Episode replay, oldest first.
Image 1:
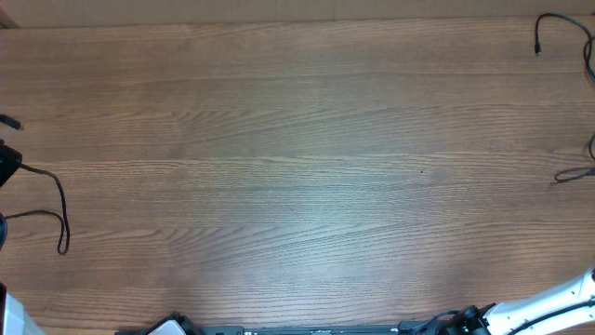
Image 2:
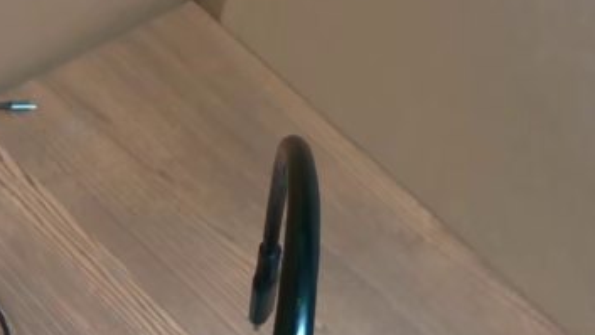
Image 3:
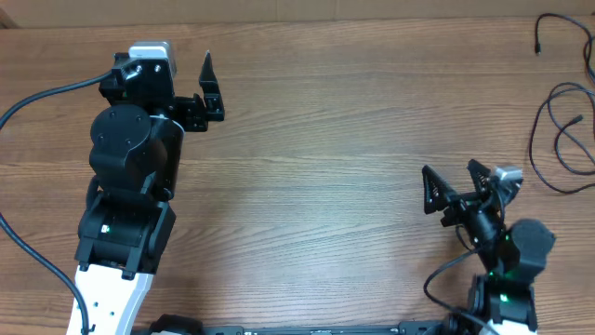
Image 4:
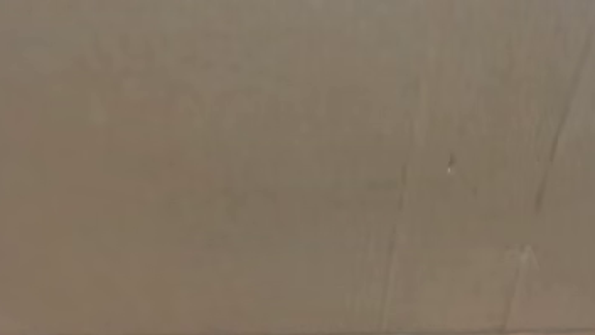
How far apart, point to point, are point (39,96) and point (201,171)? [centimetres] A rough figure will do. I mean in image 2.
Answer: 22
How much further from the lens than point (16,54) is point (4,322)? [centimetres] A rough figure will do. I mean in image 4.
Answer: 14
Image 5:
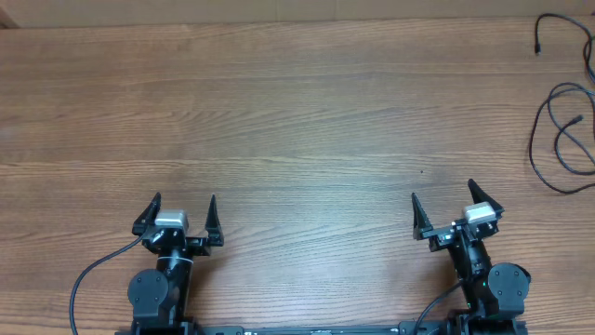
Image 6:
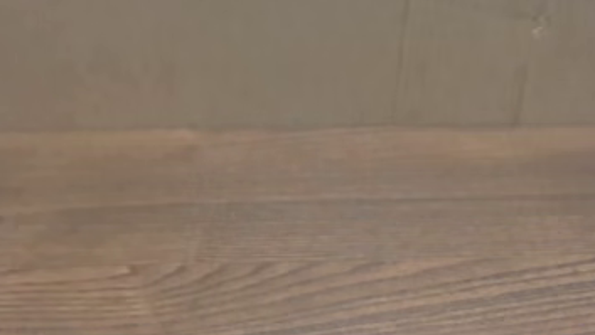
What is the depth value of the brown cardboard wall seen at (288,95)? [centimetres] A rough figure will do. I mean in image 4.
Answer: 50
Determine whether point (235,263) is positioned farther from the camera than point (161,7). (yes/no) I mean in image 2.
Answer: No.
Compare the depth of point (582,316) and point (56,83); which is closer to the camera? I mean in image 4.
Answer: point (56,83)
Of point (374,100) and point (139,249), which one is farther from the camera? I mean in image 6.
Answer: point (374,100)
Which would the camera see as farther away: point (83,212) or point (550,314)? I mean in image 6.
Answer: point (83,212)
